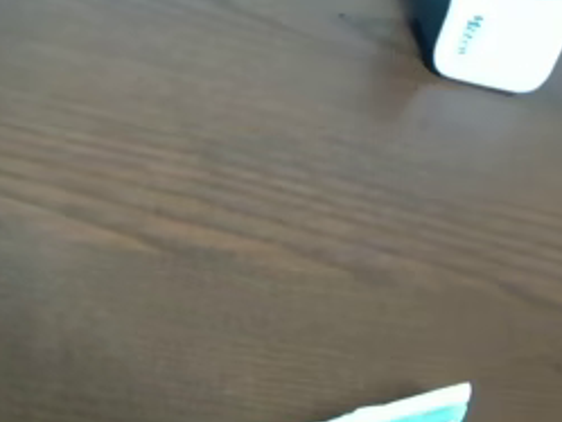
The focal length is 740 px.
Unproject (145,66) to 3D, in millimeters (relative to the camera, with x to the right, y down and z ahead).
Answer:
(-73, -78, 402)

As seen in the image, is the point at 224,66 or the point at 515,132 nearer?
the point at 224,66

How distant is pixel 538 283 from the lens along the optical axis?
1.197ft

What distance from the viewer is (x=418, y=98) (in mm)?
466

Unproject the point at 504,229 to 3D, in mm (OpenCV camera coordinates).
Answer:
(120, 10, 390)

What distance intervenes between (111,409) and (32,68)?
198 mm

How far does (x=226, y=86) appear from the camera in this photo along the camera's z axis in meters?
0.410

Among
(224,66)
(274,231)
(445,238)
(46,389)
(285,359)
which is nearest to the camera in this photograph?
(46,389)

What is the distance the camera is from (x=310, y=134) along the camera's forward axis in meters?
0.401

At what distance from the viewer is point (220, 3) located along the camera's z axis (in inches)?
18.80

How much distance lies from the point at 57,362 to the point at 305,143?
18.9 cm

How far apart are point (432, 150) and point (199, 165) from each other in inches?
5.73

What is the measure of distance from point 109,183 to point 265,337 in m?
0.100

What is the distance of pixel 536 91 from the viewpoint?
0.525 meters

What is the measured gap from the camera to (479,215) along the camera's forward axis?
39.3cm

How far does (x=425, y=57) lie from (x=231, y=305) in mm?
285

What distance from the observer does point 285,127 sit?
0.399 meters

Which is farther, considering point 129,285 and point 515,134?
point 515,134

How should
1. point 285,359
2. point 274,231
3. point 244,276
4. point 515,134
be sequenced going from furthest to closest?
point 515,134, point 274,231, point 244,276, point 285,359

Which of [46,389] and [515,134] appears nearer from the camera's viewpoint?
[46,389]

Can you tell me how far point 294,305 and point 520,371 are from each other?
0.342ft

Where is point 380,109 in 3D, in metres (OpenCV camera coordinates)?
(0.060, -0.060, 0.443)

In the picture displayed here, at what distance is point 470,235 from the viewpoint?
377 mm
